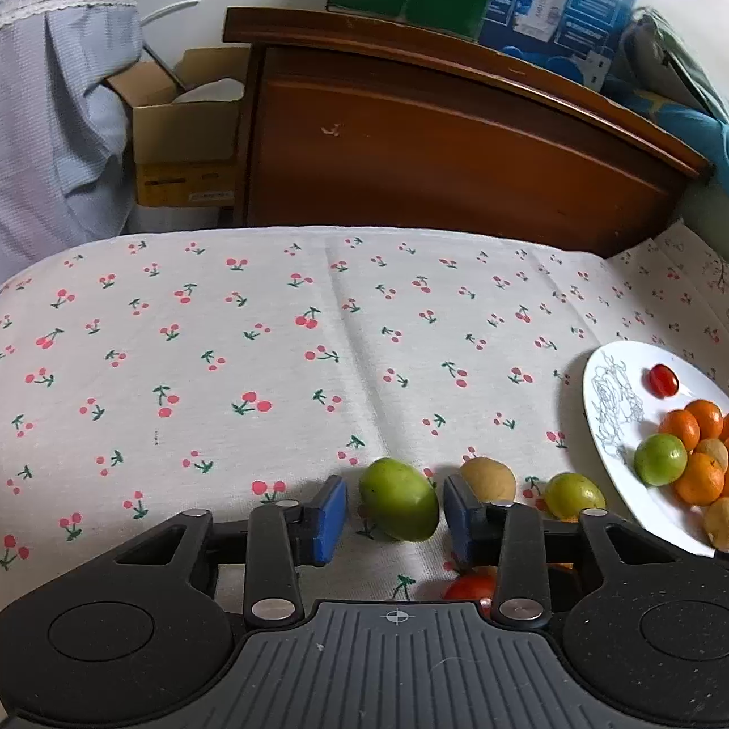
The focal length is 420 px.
Is the cherry tomato at column 663, row 382's pixel x-coordinate less than half the image width?
no
Assuming identical actual sizes, which would cover more pixels: the cherry tomato at column 663, row 382 or the green fruit at column 398, row 497?
the green fruit
Suppose the tan fruit at column 723, row 520 is to be moved into the green fruit at column 398, row 497's column of the photo. Is the needed shift toward the right?
no
Splitting the image with a vertical line between the cherry tomato at column 663, row 382 and the green fruit at column 398, row 497, is the green fruit at column 398, row 497 in the left or right part?
left
Moving your eyes downward from the top of the picture, which do you hit first: the green fruit at column 398, row 497 or the cherry tomato at column 663, row 382?
the cherry tomato
